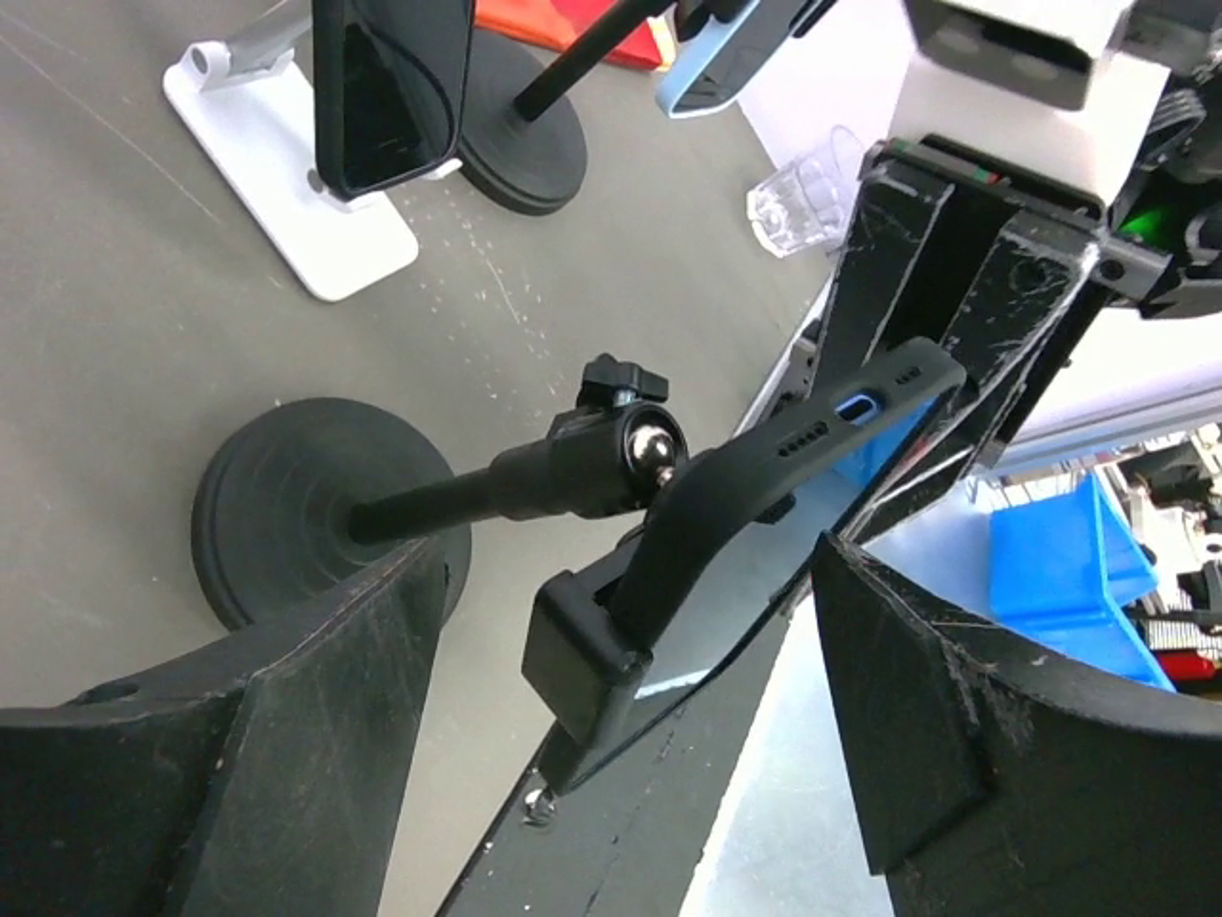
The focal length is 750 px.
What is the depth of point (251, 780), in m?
0.075
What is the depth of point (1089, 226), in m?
0.174
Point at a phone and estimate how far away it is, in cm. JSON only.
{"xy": [388, 56], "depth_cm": 26.2}
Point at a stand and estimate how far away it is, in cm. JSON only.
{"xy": [239, 94], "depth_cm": 31.7}
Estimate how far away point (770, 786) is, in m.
0.449
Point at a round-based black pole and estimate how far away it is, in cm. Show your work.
Position in the image: (281, 488)
Endpoints: (195, 564), (413, 428)
Span in pixels = sqrt((413 - 195)^2 + (564 - 428)^2) = 257 px
Physical span ≈ 10.4 cm
Distance = focal length * physical span / span in pixels = 750 * 10.4 / 257 = 30.4 cm
